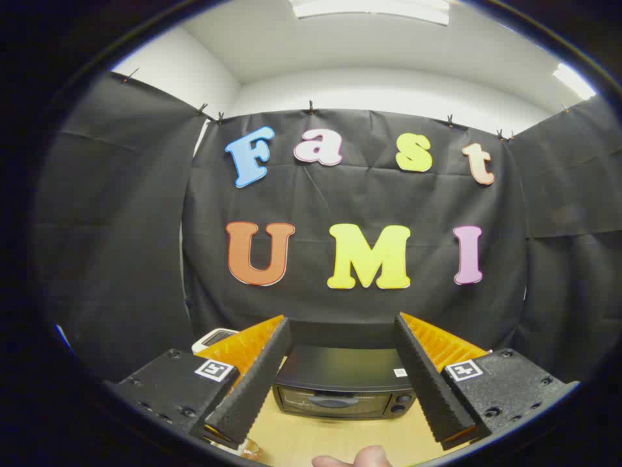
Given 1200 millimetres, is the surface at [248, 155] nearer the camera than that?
Yep.
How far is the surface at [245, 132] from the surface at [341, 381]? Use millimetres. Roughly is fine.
1251 millimetres.
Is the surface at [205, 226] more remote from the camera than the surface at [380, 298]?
Yep.
